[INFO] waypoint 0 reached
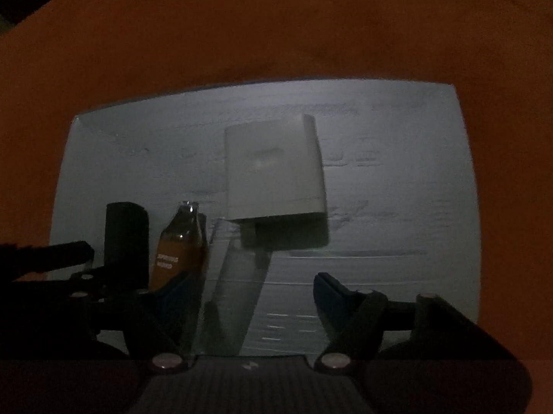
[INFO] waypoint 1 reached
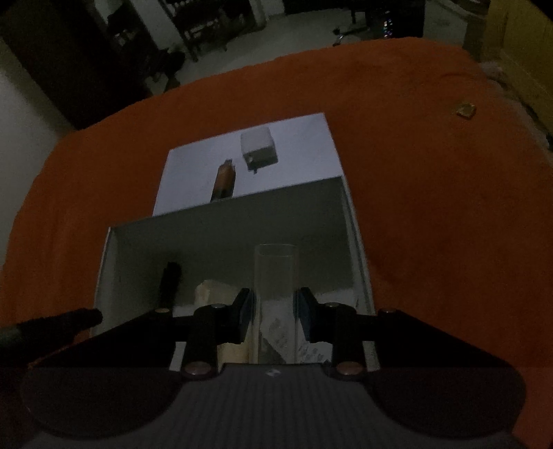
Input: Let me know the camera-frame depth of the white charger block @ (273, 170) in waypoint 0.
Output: 14.9 cm
